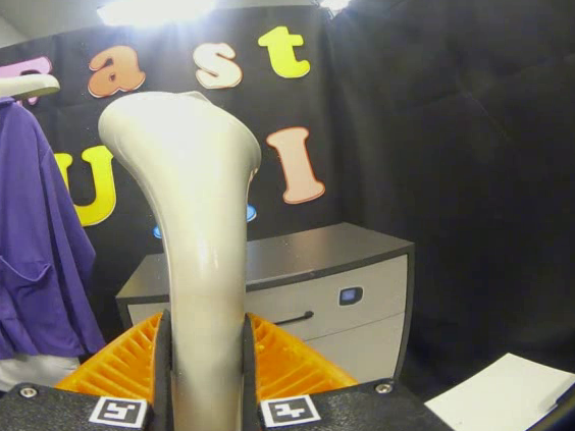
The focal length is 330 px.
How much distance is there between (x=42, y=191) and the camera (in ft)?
1.53

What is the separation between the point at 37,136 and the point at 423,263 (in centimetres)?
102.3

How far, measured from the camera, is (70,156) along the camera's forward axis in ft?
3.16

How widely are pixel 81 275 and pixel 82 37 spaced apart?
3.692 feet

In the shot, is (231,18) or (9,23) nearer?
(231,18)

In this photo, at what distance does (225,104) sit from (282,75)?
265 millimetres

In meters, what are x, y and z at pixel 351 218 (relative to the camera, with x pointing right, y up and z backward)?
(0.230, -0.017, -1.190)

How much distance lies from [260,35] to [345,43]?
346 mm

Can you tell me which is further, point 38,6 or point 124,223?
point 38,6

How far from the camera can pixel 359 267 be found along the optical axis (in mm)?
535

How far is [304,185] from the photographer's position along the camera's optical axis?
3.869 feet

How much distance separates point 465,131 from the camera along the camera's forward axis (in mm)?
704

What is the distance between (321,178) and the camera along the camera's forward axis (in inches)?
47.08

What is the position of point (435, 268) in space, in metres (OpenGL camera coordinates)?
(0.423, -0.179, -0.870)

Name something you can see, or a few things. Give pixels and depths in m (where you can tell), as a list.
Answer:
- low cabinet [348, 289]: 0.534 m
- white garment steamer [195, 218]

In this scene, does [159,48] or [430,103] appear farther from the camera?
[159,48]

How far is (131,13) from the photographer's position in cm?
226.7

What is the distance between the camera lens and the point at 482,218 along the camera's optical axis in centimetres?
69.9
